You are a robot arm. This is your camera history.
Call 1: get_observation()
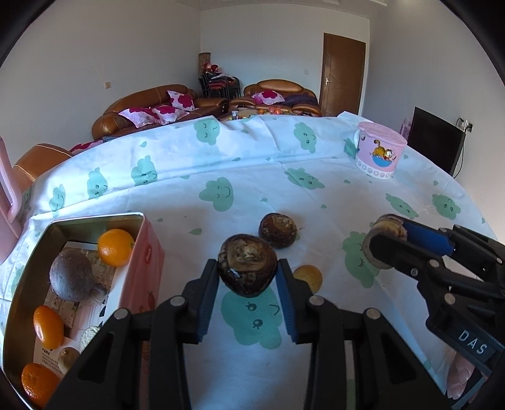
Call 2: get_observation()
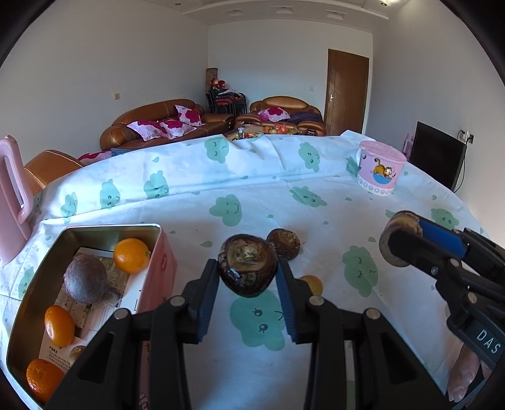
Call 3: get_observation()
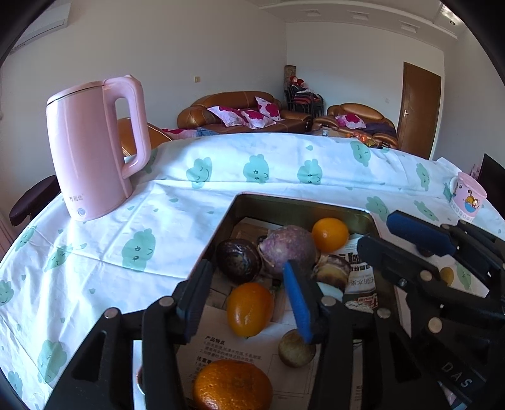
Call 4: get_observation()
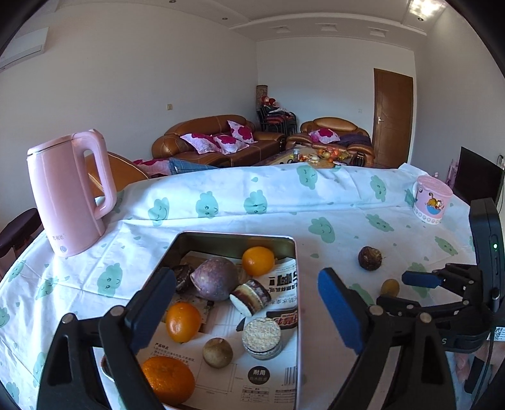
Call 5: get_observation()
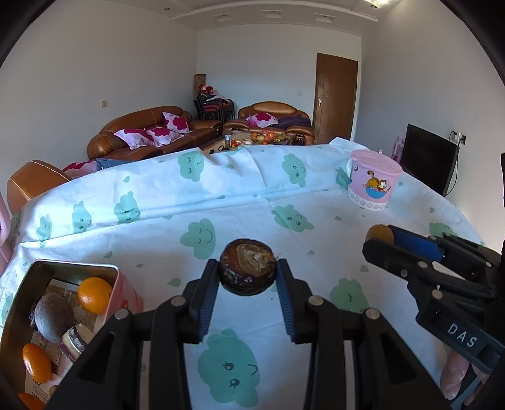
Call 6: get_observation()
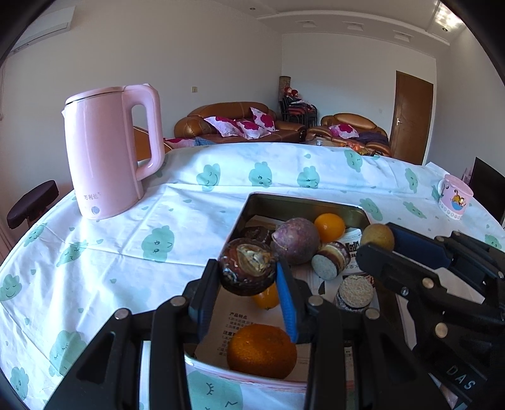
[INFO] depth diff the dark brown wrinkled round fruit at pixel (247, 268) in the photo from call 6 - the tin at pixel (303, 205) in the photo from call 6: -129 mm
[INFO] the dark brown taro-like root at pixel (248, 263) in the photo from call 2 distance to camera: 108 mm
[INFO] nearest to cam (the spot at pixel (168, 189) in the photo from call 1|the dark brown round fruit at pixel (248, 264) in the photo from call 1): the dark brown round fruit at pixel (248, 264) in the photo from call 1
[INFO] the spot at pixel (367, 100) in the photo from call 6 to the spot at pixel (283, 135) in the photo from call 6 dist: 2222 mm
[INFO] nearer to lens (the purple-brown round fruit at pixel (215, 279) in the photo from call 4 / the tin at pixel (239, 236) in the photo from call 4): the purple-brown round fruit
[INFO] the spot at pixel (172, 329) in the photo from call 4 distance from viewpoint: 140 mm
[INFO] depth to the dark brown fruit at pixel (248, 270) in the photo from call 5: 106 mm
